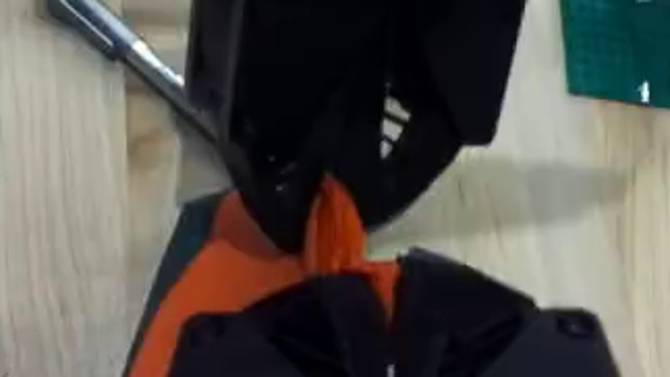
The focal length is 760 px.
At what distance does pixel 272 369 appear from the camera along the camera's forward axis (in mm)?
134

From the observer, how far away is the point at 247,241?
25.0cm

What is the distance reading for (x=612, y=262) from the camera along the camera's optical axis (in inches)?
14.22

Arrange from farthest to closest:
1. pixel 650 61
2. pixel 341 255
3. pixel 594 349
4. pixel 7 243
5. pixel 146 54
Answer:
pixel 650 61
pixel 146 54
pixel 7 243
pixel 341 255
pixel 594 349

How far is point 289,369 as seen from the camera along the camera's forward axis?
5.27 inches

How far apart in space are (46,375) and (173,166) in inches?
3.63

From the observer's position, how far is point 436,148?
0.747ft

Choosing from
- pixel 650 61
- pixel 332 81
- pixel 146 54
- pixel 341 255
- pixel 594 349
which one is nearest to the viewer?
pixel 594 349

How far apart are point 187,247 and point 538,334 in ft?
0.571

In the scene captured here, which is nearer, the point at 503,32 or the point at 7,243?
the point at 503,32

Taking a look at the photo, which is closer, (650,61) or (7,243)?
(7,243)

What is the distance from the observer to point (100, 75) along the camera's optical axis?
31.6cm

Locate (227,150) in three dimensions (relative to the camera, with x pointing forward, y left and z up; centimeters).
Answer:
(20.5, 2.8, 1.0)

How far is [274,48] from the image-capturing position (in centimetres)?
18.8

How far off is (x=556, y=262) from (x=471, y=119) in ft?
0.511

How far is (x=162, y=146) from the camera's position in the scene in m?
0.314

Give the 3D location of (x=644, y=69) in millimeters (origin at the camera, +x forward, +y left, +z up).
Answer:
(401, -167, 64)

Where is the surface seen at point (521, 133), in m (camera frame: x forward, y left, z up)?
(0.369, -0.092, 0.027)

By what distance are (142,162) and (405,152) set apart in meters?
0.125

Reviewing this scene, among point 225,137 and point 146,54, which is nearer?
point 225,137

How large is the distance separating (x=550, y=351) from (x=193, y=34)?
0.127m

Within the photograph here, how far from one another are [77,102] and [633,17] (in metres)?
0.290

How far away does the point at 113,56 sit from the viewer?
1.038ft
